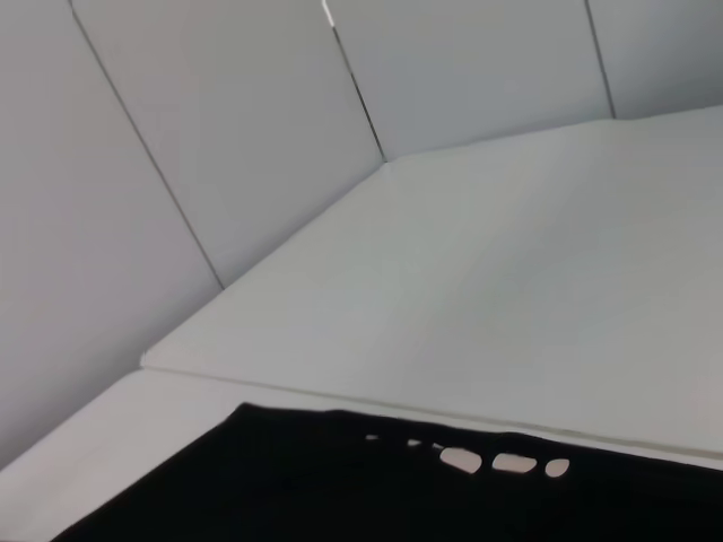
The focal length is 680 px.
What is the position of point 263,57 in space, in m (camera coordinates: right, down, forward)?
(-0.153, -0.315, 1.002)

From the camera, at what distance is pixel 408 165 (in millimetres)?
1128

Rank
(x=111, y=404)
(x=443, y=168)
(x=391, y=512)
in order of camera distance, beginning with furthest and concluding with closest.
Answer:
(x=443, y=168), (x=111, y=404), (x=391, y=512)

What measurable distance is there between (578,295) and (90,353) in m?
0.59

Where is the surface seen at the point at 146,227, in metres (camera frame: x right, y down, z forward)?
(-0.287, -0.059, 0.887)

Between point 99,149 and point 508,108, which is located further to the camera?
point 508,108

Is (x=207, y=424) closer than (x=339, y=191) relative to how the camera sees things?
Yes

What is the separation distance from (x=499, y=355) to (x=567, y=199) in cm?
28.4

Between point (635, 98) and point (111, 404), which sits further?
point (635, 98)

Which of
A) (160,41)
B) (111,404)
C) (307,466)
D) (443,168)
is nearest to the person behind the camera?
(307,466)

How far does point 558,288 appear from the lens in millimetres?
601

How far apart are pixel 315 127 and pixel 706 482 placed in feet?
2.75

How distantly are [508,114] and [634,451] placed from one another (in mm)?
707

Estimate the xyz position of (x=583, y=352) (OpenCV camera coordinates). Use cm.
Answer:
(15.8, 5.9, 50.7)

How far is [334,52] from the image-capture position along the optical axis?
3.601 feet

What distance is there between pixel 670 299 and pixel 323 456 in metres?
0.29

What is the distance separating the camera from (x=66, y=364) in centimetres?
82.5

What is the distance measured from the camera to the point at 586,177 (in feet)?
2.60

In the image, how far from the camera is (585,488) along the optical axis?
0.38 m

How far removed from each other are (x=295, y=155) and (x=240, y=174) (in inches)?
4.25

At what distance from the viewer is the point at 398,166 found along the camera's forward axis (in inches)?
45.07

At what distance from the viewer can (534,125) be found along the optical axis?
3.326 ft

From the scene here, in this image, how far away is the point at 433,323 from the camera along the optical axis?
0.63 m
